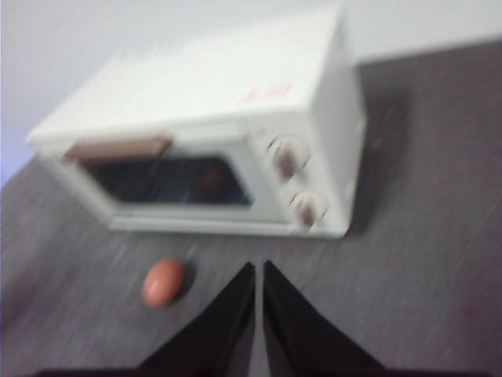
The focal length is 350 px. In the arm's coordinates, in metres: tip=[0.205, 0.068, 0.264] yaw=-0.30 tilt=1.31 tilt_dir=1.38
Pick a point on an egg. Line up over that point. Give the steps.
Egg: at (163, 281)
Where the gripper would land: below the picture
Gap right in the picture ≈ -0.191 m
Gap up in the picture ≈ 0.185 m
Picture right, in the arm's axes = (cos(yaw), sin(yaw)) = (cos(-0.30), sin(-0.30)) = (0.955, -0.296)
Picture up, in the arm's axes = (-sin(yaw), cos(yaw)) = (0.296, 0.955)
Move = gap right × picture right + gap up × picture up = -0.191 × (0.955, -0.296) + 0.185 × (0.296, 0.955) = (-0.128, 0.233) m
Target = tip + move = (0.205, 0.068) + (-0.128, 0.233) = (0.077, 0.301) m
Length of the move = √((-0.128)² + 0.233²) = 0.266 m
Already lined up (within 0.02 m)? 0.266 ≥ 0.02, so no
